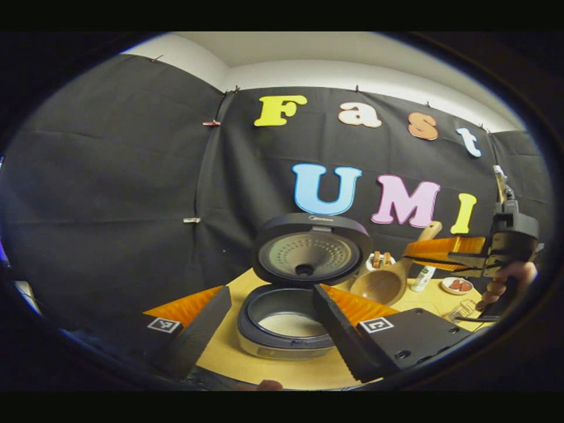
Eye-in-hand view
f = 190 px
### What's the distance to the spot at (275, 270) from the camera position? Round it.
Roughly 42 centimetres.

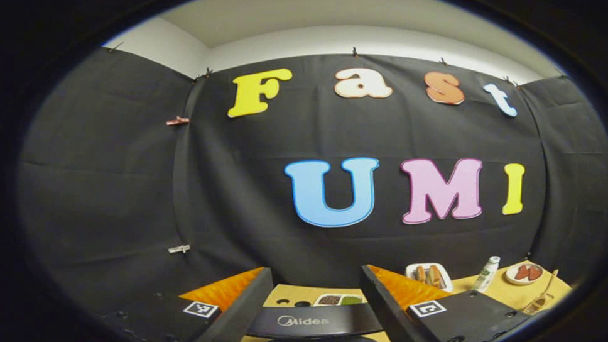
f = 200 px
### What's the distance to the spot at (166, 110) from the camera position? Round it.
Roughly 73 centimetres.

